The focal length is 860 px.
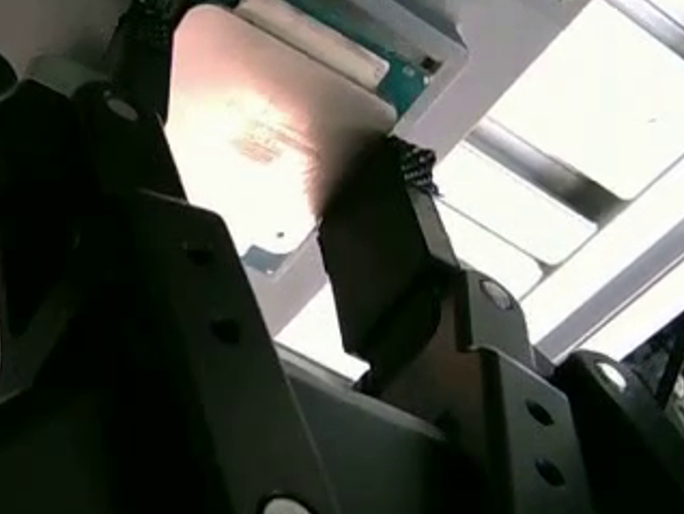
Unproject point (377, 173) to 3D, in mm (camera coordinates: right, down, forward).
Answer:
(6, -15, 151)

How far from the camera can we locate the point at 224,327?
0.08 metres

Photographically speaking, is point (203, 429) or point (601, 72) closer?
point (203, 429)

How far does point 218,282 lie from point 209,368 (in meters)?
0.01

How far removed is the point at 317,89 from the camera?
0.14m

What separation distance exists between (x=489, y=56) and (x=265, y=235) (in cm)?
5.6

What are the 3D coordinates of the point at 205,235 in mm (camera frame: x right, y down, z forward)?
(-14, -2, 89)

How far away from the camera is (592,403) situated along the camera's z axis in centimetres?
11.3

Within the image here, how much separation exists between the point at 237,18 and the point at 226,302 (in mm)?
67

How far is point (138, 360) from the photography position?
76mm

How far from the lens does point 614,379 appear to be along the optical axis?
116 mm

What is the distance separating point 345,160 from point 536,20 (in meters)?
0.05

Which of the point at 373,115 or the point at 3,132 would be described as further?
the point at 373,115

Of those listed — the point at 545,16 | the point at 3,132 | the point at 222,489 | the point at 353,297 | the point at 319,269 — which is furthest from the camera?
the point at 319,269

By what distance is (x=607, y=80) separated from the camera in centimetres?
18.7

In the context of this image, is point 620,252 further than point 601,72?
Yes

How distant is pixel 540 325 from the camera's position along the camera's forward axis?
0.751 feet

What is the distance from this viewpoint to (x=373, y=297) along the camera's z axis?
138 millimetres

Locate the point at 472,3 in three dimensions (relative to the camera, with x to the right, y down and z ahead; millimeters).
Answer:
(24, -48, 163)

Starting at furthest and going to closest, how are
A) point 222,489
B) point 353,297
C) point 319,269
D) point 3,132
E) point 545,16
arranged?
1. point 319,269
2. point 545,16
3. point 353,297
4. point 3,132
5. point 222,489

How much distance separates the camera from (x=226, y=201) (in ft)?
0.51

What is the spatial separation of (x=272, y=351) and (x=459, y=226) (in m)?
0.13
